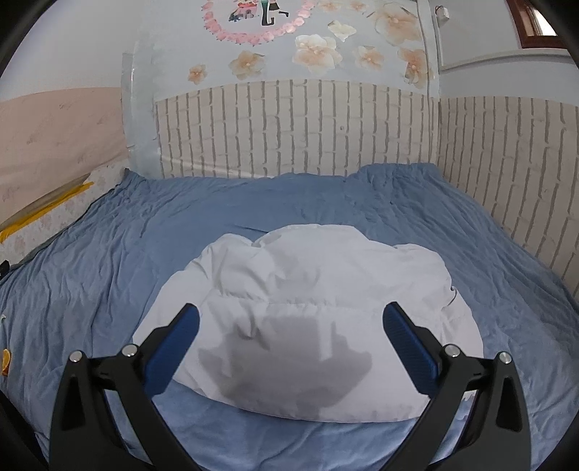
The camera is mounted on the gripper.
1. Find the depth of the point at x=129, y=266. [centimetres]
57.1 centimetres.
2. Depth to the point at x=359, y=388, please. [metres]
0.192 metres.
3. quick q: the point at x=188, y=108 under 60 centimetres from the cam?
No.
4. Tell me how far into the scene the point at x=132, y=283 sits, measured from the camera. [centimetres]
49.0 centimetres.
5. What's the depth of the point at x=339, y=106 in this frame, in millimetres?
1073 millimetres.
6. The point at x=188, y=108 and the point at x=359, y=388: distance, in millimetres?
1580 millimetres.
